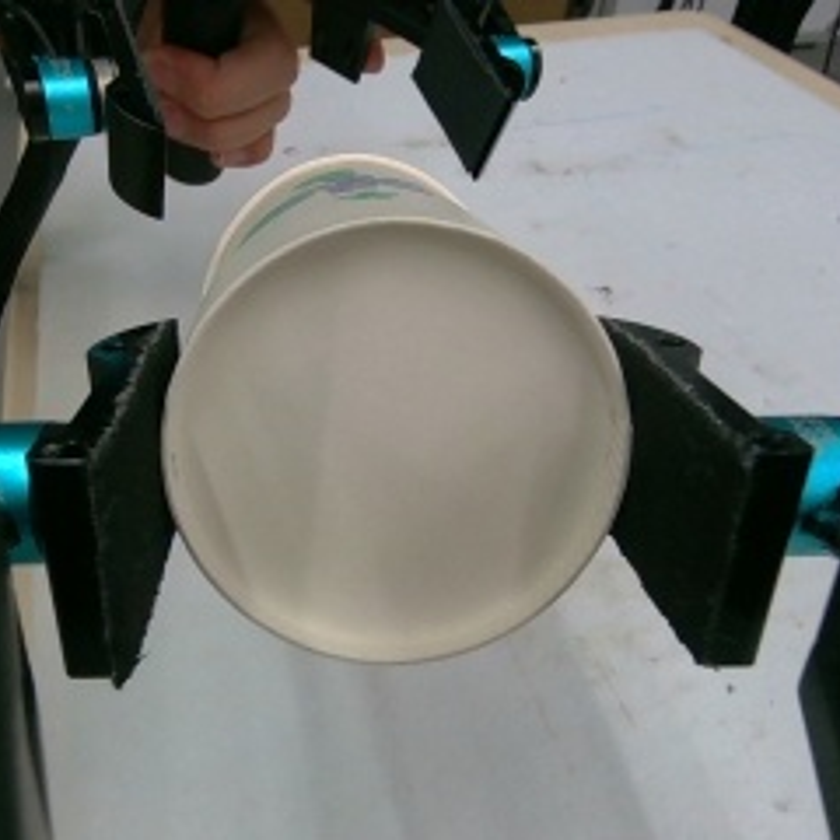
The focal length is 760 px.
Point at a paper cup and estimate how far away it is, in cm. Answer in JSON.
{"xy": [393, 442], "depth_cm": 8.7}
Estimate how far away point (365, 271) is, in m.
0.080
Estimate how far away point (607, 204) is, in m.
0.411
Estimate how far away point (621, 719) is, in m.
0.215
